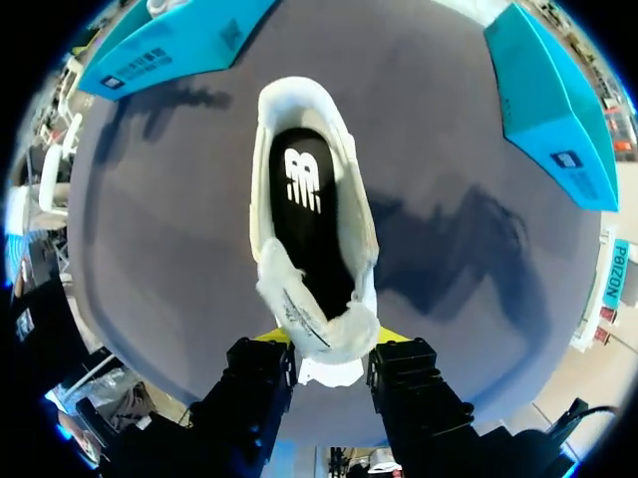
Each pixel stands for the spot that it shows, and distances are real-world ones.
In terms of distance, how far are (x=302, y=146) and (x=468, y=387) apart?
47.6 centimetres

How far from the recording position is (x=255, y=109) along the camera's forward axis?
0.201 metres

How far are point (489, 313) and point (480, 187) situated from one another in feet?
0.625

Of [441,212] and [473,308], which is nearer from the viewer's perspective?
[441,212]

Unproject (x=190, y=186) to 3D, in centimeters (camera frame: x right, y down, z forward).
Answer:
(-17.9, -7.3, 21.3)

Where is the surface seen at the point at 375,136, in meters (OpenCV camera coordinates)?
(0.047, -0.121, 0.209)

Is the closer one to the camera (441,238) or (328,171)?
(328,171)

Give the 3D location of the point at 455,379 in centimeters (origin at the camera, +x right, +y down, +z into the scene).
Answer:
(21.4, 23.8, 26.6)

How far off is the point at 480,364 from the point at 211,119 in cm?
57.2

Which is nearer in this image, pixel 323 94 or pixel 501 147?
pixel 323 94

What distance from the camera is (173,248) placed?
22.5cm

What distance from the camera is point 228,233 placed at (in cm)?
22.3

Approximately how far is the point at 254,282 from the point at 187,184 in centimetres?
15.3

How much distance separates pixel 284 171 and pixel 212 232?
0.408 feet

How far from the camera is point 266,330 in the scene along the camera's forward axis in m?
0.241

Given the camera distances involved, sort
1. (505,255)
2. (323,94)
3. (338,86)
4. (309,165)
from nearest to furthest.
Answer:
(323,94), (309,165), (338,86), (505,255)

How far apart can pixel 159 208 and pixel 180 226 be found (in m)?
0.053

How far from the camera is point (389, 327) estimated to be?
0.244 metres

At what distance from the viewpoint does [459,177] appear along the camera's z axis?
0.217m

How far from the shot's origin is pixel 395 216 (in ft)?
0.733

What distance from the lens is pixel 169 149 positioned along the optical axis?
204mm

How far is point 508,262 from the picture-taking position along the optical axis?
0.235m

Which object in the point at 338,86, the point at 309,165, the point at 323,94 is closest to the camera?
the point at 323,94
